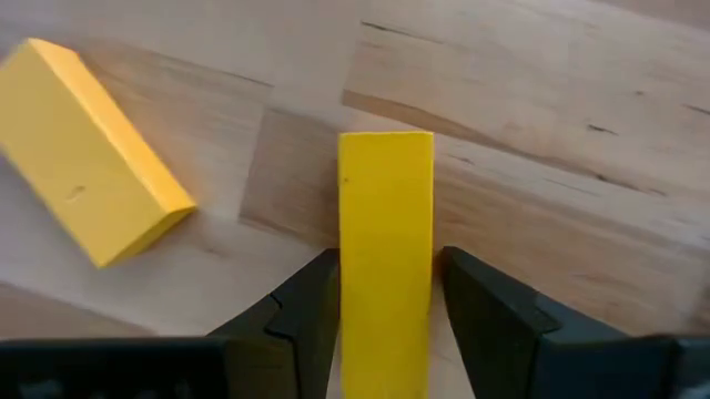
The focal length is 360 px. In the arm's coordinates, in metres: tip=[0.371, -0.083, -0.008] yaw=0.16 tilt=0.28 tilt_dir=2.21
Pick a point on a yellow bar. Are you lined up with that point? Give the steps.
Yellow bar: pixel (386, 255)
Going straight down, the gripper lands at: (396, 261)
Gap right in the image ≈ -0.002 m
Gap up in the image ≈ 0.005 m
Image right, in the arm's axes = (cos(yaw), sin(yaw)) = (cos(0.16), sin(0.16)) = (0.987, 0.159)
Image up, in the arm's axes = (-sin(yaw), cos(yaw)) = (-0.159, 0.987)
Move = gap right * image right + gap up * image up = -0.002 * (0.987, 0.159) + 0.005 * (-0.159, 0.987) = (-0.003, 0.005) m
Target = tip + move = (0.371, -0.083) + (-0.003, 0.005) = (0.368, -0.078) m
Length of the move = sqrt((-0.003)^2 + 0.005^2) = 0.006 m
Lined up (within 0.02 m)? 0.006 < 0.02, so yes
